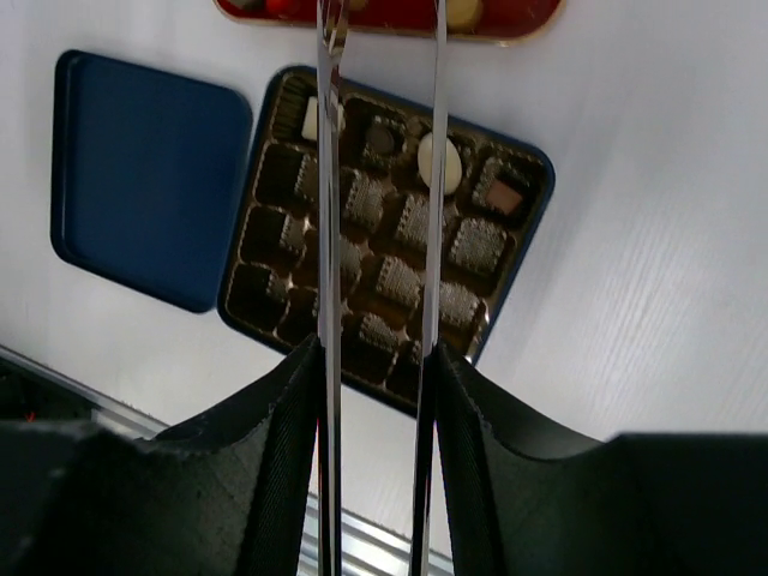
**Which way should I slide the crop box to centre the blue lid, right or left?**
left

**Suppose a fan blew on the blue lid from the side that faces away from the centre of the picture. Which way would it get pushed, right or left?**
right

